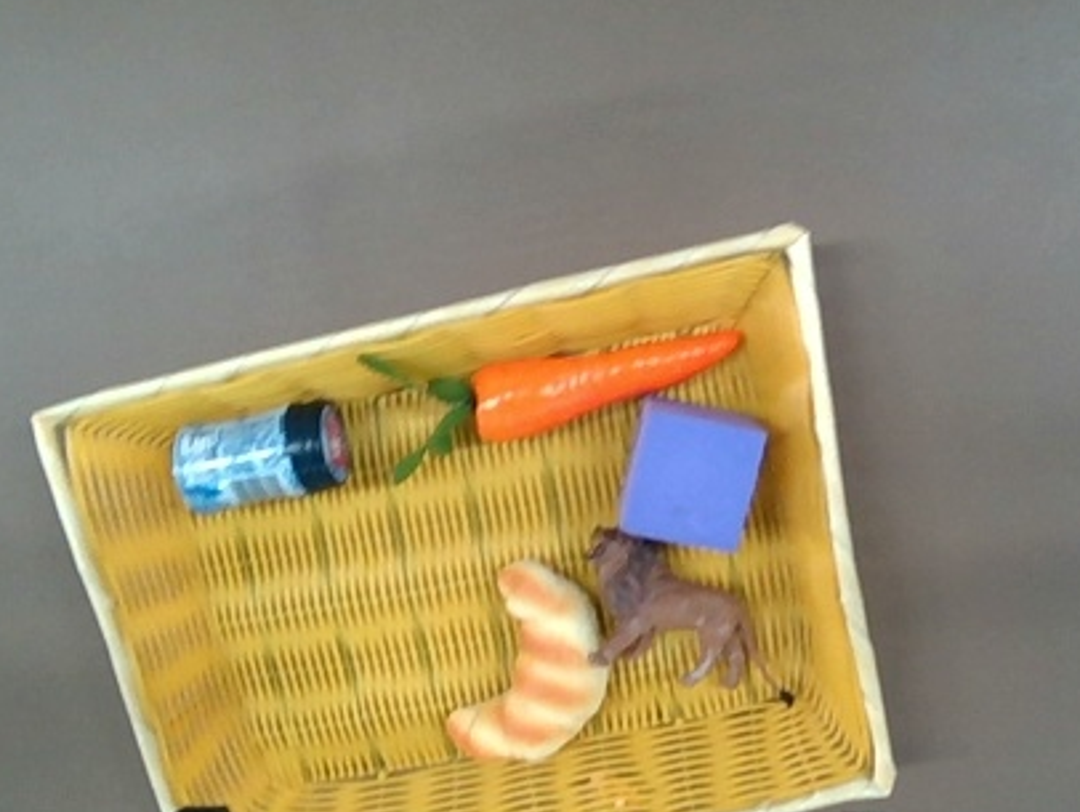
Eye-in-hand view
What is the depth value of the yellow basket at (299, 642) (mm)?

about 589 mm

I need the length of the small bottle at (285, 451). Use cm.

about 8.7 cm

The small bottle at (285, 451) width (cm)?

about 4.3 cm

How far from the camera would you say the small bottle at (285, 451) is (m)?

about 0.518 m

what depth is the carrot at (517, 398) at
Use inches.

about 20.5 in

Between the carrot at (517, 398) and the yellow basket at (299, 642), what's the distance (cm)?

about 20.1 cm

